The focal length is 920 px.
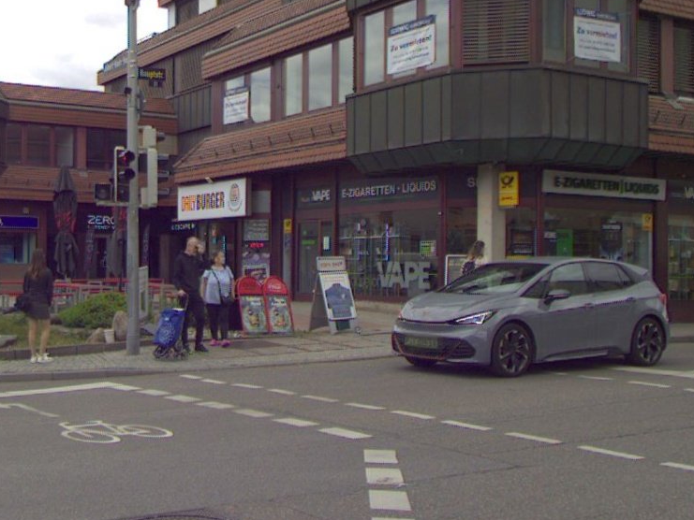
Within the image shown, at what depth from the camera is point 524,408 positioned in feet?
31.7

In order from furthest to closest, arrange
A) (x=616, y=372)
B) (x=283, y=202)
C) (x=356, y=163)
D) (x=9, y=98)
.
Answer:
1. (x=9, y=98)
2. (x=283, y=202)
3. (x=356, y=163)
4. (x=616, y=372)

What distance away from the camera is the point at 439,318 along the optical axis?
42.8 feet

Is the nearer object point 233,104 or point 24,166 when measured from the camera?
point 233,104

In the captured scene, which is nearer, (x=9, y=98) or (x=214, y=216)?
(x=214, y=216)

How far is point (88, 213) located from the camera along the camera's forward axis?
37.2 m

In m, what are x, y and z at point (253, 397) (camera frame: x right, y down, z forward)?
(-1.01, 1.41, 9.86)

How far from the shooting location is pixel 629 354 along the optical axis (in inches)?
567

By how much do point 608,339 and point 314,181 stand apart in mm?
11575

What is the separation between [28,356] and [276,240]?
1280 cm

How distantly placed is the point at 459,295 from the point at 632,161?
448 inches

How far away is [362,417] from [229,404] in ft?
4.82

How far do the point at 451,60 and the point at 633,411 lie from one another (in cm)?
1097

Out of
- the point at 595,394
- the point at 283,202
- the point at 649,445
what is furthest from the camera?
the point at 283,202

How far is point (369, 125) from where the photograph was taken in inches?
826

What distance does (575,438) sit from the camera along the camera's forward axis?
8.07 metres

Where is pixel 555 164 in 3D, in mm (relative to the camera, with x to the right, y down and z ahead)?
(4270, -1981, 21141)

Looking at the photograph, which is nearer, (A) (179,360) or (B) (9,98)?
(A) (179,360)

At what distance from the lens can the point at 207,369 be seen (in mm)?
12475

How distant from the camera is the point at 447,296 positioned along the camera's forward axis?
13124mm

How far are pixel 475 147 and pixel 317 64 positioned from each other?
10.0 meters

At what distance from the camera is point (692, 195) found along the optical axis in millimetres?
24532

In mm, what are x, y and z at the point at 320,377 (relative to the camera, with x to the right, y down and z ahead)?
(-353, 1401, 11657)
